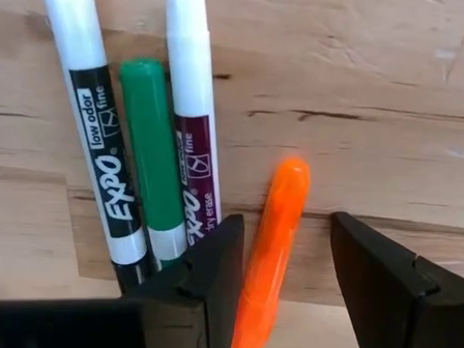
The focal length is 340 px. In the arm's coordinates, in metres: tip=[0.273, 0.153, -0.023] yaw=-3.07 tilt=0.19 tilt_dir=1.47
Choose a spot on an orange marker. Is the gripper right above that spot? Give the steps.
Orange marker: at (288, 193)
Where the gripper would land: (291, 226)
Gap right in the picture ≈ -0.002 m
Gap up in the picture ≈ 0.016 m
Picture right, in the arm's axes = (cos(yaw), sin(yaw)) = (cos(-3.07), sin(-3.07)) = (-0.997, -0.072)
Picture up, in the arm's axes = (-sin(yaw), cos(yaw)) = (0.072, -0.997)
Move = gap right × picture right + gap up × picture up = -0.002 × (-0.997, -0.072) + 0.016 × (0.072, -0.997) = (0.003, -0.016) m
Goal = tip + move = (0.273, 0.153) + (0.003, -0.016) = (0.276, 0.137) m
Length of the move = √(0.003² + (-0.016)²) = 0.016 m
Lined up (within 0.02 m)? 0.016 < 0.02, so yes
